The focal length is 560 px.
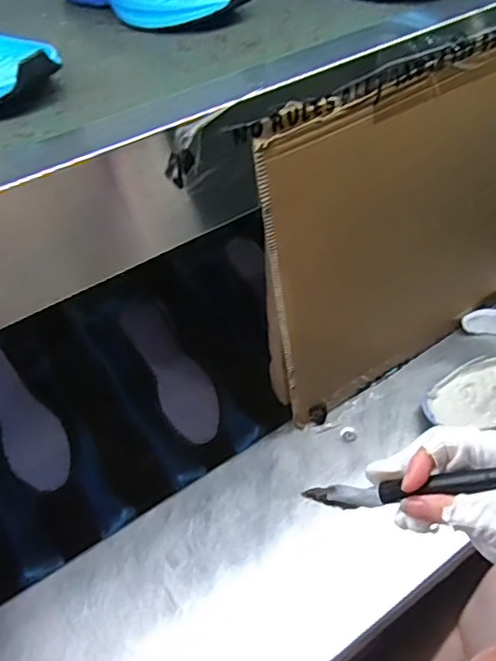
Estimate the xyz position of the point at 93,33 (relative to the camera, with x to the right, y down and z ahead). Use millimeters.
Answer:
(-141, -272, 523)

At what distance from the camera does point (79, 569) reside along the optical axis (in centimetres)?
61.4

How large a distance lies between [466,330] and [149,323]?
1.453 feet

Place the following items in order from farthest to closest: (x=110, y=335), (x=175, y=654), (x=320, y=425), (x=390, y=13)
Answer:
1. (x=110, y=335)
2. (x=320, y=425)
3. (x=175, y=654)
4. (x=390, y=13)

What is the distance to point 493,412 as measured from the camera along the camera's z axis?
2.185 feet

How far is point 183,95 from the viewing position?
0.407 meters

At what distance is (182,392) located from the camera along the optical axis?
2.551 ft

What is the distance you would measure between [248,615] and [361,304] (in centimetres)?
37.3

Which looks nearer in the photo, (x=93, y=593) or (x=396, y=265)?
(x=93, y=593)

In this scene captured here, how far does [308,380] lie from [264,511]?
15.6cm

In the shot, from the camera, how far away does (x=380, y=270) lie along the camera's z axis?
708 mm

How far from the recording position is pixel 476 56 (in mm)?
490

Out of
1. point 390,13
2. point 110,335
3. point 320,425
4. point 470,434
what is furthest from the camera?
point 110,335

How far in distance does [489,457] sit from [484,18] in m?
0.377

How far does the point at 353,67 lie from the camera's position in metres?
0.431

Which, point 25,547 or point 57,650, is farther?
point 25,547

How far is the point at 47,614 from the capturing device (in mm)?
590

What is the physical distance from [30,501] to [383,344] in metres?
0.494

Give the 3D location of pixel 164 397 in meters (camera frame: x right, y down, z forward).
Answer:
(-0.111, 0.090, 0.769)

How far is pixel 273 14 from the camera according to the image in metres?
0.514

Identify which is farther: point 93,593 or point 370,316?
point 370,316

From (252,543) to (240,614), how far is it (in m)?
0.069

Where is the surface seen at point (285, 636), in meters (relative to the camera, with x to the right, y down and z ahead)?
(0.037, 0.300, 0.555)
